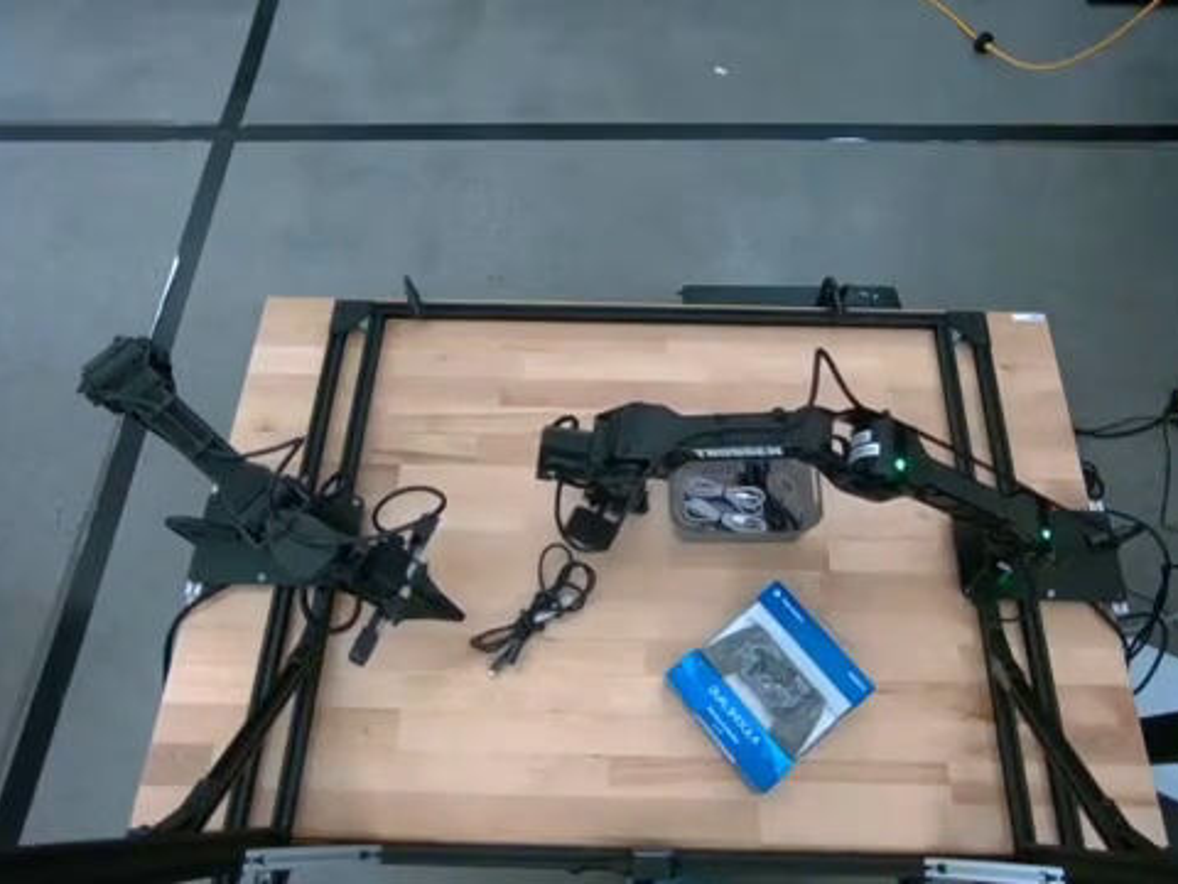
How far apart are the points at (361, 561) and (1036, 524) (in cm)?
77.4
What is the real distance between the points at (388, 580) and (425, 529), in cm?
9.6
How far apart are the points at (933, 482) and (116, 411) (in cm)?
91.0
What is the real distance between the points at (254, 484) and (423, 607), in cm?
22.9
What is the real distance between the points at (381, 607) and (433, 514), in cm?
11.9
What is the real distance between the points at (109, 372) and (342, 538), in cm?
32.7
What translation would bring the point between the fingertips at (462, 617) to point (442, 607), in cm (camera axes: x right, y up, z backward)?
-2.4, 1.1, -0.2
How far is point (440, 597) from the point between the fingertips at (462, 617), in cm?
3.6
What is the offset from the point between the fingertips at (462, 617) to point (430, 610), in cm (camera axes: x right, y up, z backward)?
-3.1, 1.3, 2.2
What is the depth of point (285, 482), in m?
0.873
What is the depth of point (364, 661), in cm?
83.6
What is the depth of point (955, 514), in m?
0.876
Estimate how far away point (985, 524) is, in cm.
89.3
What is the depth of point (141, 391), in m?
0.843
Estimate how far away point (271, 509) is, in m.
0.852
